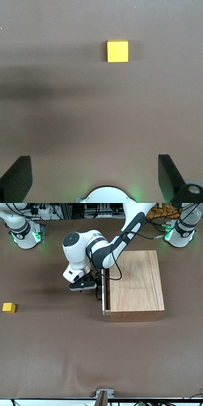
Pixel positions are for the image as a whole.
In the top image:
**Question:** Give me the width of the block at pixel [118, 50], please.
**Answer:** Around 5.2 centimetres

